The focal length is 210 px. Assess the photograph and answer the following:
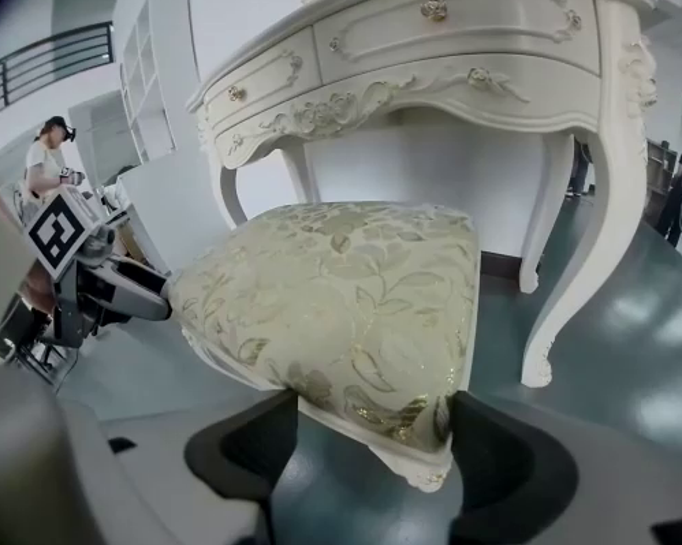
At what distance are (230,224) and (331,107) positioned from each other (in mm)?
525

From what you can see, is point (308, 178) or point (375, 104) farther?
point (308, 178)

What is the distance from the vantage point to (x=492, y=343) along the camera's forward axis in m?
0.463

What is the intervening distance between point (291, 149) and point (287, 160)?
49mm

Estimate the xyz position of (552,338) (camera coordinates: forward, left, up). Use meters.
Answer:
(0.270, -0.422, -0.123)

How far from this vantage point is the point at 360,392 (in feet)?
0.242

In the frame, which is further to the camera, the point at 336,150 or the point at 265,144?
the point at 336,150

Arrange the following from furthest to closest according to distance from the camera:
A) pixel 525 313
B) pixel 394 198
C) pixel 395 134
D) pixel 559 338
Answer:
pixel 394 198 > pixel 395 134 > pixel 525 313 > pixel 559 338

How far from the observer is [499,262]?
0.631 meters

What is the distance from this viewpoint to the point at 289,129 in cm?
37.1

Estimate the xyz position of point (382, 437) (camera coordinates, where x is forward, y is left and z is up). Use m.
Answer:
(0.066, -0.015, -0.066)

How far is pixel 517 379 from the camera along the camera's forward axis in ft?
1.176

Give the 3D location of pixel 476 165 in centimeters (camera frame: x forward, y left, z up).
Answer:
(52.8, -40.5, 34.7)

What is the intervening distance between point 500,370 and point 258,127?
2.664ft

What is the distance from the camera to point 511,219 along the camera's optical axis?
539mm

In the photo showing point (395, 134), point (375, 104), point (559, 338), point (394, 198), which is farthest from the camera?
point (394, 198)

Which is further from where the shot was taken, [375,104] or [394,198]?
[394,198]

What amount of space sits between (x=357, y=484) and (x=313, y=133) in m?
0.682

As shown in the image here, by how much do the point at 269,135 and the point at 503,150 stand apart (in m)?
0.623

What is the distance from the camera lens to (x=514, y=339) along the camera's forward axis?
17.48 inches

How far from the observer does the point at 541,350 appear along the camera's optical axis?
0.293 meters

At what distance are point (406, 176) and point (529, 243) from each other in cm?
47.0

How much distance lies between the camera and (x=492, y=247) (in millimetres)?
632
